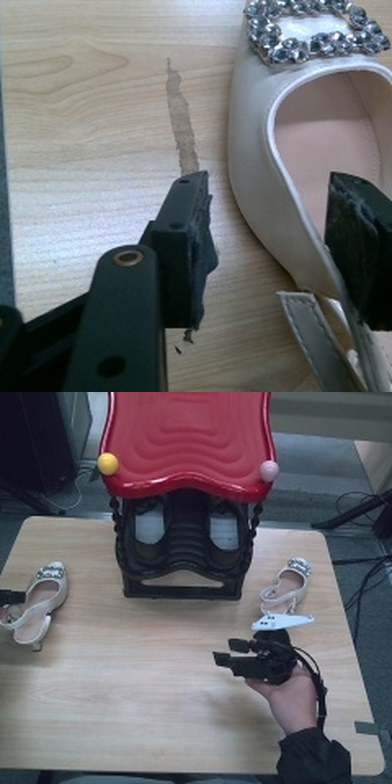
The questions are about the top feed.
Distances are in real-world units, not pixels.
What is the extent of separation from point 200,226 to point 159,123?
90 millimetres

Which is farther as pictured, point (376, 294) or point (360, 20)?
point (360, 20)

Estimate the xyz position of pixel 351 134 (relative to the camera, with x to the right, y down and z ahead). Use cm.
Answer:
(7.8, -3.1, 16.9)

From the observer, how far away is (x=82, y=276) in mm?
143

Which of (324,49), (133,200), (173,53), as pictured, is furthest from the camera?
(173,53)

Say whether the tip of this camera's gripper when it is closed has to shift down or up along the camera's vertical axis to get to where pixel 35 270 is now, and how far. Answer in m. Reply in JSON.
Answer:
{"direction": "down", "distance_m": 0.021}

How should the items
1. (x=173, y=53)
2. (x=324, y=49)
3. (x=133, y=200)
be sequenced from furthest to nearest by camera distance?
(x=173, y=53) → (x=133, y=200) → (x=324, y=49)

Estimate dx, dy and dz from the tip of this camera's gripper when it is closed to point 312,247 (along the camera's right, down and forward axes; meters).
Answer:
(0.011, 0.007, -0.014)

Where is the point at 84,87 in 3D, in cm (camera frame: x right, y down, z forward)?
(-5.1, -5.0, 16.8)

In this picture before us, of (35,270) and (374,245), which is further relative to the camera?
(35,270)

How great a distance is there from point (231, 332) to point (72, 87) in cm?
12.8

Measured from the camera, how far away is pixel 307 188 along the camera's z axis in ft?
0.541

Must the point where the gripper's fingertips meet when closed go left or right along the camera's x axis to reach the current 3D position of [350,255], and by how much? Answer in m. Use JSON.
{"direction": "right", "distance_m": 0.017}

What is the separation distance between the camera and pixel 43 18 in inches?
6.94

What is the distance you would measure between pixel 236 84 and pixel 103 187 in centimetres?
7.1

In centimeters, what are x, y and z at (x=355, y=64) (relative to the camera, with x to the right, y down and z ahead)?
(6.3, -5.2, 13.4)

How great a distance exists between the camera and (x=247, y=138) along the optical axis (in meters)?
0.130

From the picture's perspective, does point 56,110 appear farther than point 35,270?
Yes

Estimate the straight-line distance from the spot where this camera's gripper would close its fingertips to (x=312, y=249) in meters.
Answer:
0.020

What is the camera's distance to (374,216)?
7.5 centimetres

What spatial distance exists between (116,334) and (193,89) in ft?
0.459

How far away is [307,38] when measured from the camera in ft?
0.453

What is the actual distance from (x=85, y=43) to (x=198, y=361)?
0.152m

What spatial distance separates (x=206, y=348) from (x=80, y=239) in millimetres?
66

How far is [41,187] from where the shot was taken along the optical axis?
152mm

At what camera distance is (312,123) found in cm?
17.1

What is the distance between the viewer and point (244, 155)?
0.429 feet
